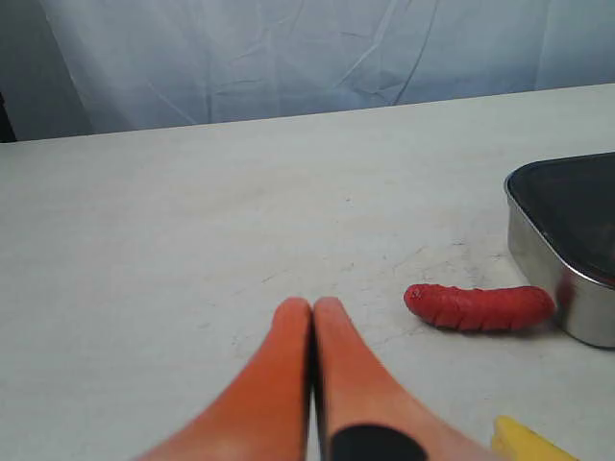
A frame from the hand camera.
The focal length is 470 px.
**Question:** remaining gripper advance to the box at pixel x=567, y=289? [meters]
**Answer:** Looks like 0.170 m.

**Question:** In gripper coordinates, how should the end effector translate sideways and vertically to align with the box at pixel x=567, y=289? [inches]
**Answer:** Shift 6.6 in to the right and 3.3 in down.

